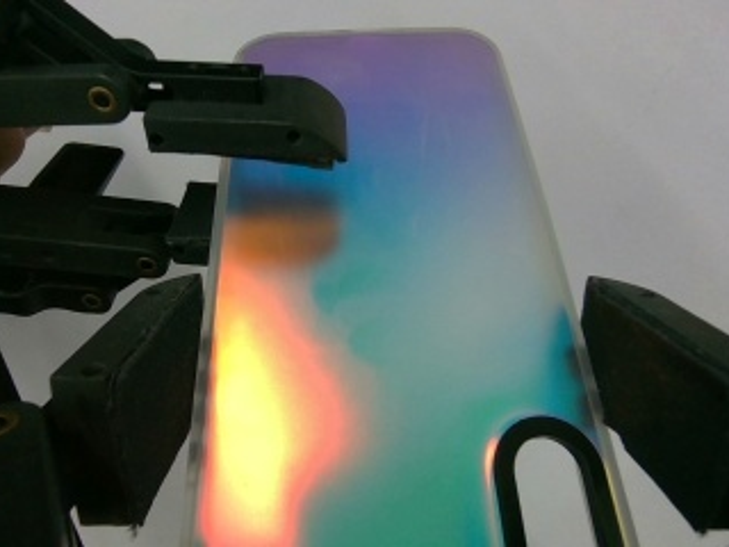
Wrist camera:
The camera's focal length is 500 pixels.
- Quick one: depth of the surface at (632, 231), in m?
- 0.27 meters
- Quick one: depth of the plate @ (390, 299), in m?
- 0.09 meters
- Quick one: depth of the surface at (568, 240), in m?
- 0.27 meters
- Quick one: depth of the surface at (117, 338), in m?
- 0.06 meters
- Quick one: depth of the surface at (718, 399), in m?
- 0.06 meters
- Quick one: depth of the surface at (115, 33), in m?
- 0.33 meters
